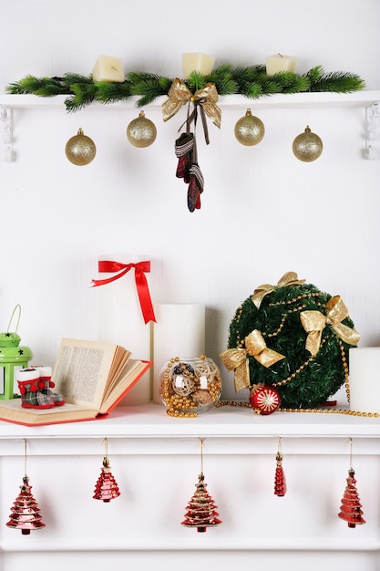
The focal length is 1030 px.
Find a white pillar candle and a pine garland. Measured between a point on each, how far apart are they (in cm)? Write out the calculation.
White pillar candle: at (125, 321), depth ≈ 205.9 cm
Pine garland: at (197, 80), depth ≈ 202.6 cm
Gap in the image plane ≈ 49.6 cm
Depth gap = 205.9 - 202.6 = 3.3 cm
Distance = √(gap in the image plane² + depth gap²) = √(49.6² + 3.3²) = 49.7 cm
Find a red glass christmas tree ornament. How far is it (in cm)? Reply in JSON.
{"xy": [201, 504], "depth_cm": 192.6}
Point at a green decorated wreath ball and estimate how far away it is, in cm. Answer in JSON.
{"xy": [292, 341], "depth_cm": 198.3}
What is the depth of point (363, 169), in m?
2.164
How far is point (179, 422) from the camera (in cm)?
188.5
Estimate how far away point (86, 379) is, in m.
1.973
